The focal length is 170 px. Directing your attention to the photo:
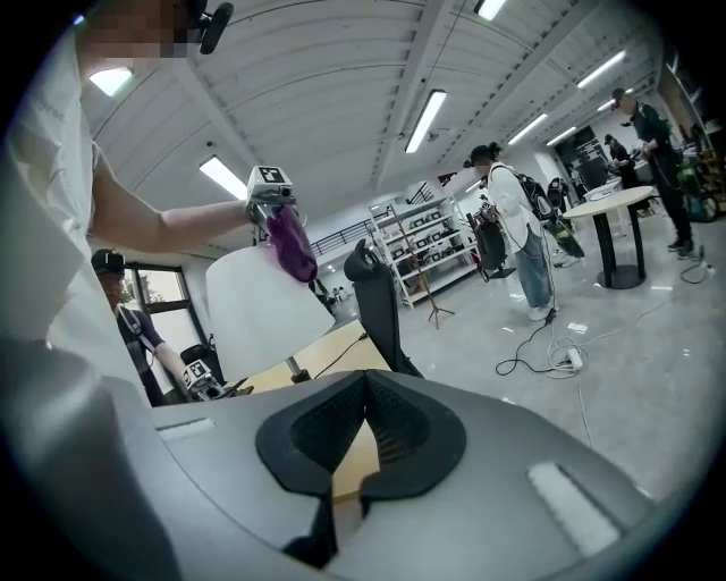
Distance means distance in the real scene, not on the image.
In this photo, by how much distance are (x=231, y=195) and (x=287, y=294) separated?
2.887 m

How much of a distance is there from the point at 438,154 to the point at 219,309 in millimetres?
4756

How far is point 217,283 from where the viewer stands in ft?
0.647

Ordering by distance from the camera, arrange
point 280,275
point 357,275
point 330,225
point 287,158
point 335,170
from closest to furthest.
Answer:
1. point 280,275
2. point 357,275
3. point 287,158
4. point 335,170
5. point 330,225

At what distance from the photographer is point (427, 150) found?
2.940 m

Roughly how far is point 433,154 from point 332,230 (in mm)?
2983

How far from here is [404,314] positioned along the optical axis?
3.137 metres

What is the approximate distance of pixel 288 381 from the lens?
0.588 metres

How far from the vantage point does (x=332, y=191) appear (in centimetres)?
328.3

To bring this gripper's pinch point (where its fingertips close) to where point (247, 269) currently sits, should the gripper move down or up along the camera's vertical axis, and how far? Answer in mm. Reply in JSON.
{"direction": "up", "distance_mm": 78}

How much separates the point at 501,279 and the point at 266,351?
327.5 cm

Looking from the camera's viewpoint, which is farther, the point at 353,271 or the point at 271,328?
the point at 353,271

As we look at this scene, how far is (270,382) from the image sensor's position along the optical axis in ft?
2.099

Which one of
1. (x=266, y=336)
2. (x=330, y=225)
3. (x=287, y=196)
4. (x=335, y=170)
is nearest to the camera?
(x=266, y=336)

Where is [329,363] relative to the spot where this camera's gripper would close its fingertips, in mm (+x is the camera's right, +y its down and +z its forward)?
(-128, 236, 506)

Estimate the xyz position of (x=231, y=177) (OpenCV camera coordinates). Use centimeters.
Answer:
(-137.5, -113.5, 133.0)

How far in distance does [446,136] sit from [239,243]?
4.974 m

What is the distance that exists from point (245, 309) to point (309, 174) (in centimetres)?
300.9

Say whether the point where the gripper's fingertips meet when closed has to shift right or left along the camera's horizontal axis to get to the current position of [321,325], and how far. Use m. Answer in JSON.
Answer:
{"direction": "left", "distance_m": 0.055}

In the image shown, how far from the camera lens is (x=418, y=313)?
2.879 meters

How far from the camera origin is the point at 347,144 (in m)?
2.123

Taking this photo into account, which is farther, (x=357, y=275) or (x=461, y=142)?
(x=461, y=142)

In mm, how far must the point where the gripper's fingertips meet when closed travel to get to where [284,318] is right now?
140

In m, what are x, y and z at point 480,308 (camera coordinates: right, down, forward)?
(1.504, 0.271, 1.992)

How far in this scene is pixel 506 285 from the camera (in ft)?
7.048

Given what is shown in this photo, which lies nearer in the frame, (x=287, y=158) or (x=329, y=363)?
(x=329, y=363)

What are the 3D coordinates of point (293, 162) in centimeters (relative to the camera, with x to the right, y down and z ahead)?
(-102.0, -176.9, 202.2)
